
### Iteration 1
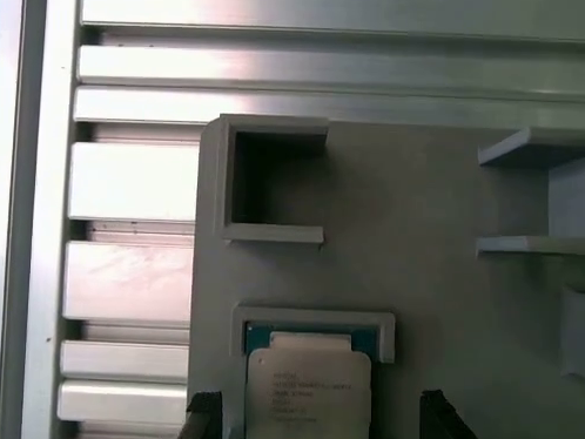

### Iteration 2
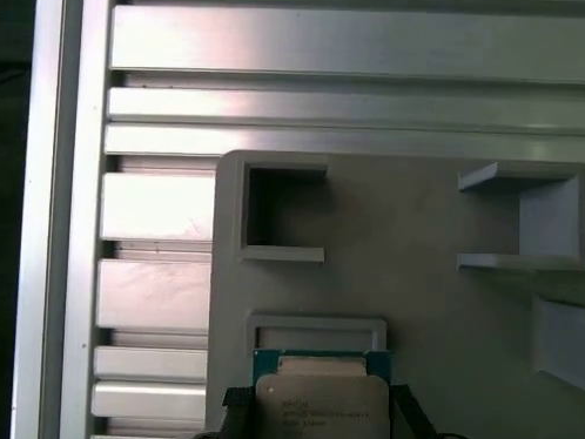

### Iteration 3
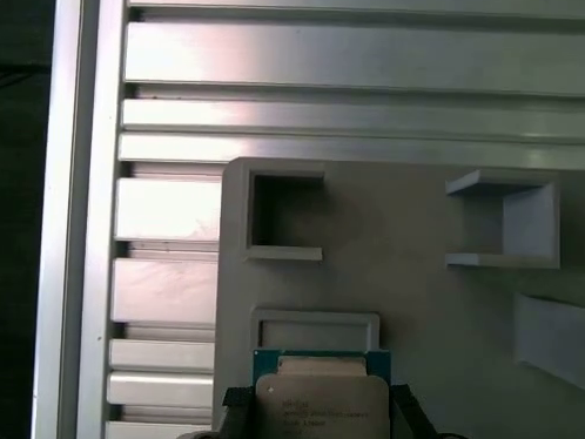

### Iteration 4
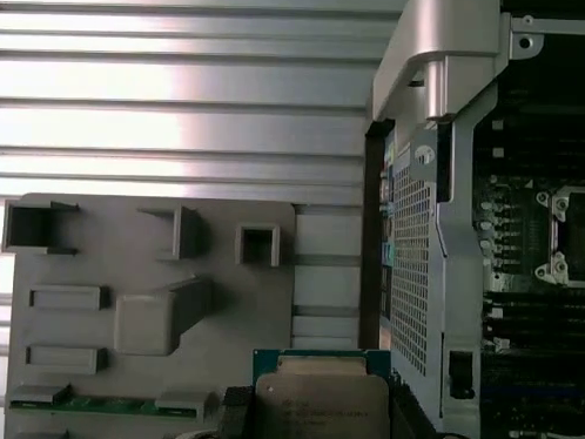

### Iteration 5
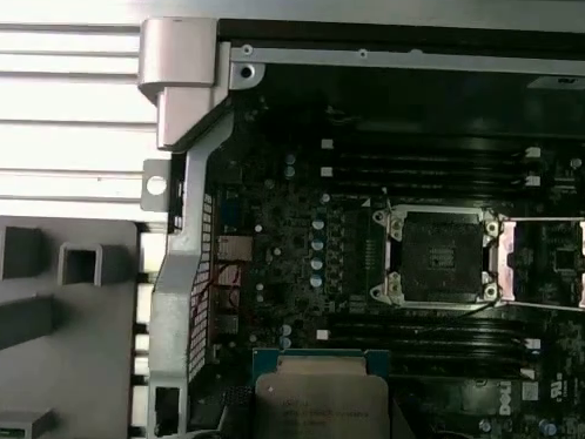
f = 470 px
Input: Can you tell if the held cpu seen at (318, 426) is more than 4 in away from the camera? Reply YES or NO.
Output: YES.
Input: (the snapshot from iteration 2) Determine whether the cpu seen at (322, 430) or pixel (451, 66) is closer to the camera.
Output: The cpu seen at (322, 430).
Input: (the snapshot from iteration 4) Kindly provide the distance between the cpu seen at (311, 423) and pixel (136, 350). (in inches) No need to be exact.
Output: 4 in.
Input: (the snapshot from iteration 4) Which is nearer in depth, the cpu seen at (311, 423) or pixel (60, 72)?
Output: The cpu seen at (311, 423).
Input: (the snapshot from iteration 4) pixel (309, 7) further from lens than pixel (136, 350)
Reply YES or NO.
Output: YES.
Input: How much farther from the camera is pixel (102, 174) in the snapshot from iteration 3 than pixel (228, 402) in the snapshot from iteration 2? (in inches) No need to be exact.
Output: 4 in.
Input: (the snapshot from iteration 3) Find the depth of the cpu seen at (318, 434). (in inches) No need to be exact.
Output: 6 in.
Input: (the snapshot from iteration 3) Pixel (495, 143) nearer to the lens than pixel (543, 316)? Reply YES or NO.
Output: NO.
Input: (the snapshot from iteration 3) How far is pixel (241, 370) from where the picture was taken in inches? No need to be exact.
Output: 9 in.
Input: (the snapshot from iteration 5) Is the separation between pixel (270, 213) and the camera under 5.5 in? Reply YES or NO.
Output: NO.
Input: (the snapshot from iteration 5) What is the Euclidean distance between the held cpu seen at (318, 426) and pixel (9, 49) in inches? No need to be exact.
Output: 15 in.
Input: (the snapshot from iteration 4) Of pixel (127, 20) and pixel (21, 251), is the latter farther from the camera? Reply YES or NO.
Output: NO.
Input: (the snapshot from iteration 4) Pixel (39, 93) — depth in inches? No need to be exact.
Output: 15 in.
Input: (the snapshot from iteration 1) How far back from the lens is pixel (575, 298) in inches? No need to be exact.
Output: 7 in.
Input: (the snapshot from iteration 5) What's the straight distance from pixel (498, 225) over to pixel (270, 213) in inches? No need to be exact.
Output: 7 in.
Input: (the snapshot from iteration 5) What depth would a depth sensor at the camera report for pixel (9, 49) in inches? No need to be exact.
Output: 15 in.
